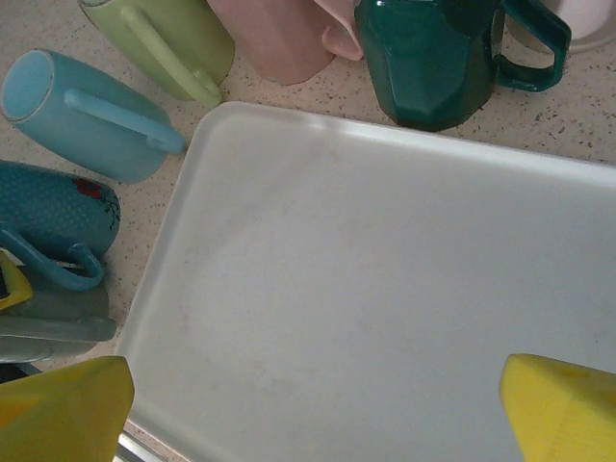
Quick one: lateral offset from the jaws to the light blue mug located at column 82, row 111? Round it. 7 in left
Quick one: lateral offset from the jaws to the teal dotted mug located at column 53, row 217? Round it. 8 in left
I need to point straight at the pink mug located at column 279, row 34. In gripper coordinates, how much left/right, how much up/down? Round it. 1 in left / 3 in up
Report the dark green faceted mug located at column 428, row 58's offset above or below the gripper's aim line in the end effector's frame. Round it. 3 in up
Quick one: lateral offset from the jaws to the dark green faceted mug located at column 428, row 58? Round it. 2 in right
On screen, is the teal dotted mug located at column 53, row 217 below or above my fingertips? above
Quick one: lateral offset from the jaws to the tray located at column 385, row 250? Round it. 2 in right
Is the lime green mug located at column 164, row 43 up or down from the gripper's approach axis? up
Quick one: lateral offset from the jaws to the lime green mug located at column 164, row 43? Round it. 4 in left
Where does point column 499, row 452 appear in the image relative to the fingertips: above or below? below
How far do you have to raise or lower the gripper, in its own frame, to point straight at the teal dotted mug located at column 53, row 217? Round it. 2 in down
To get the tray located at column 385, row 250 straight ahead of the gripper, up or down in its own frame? down
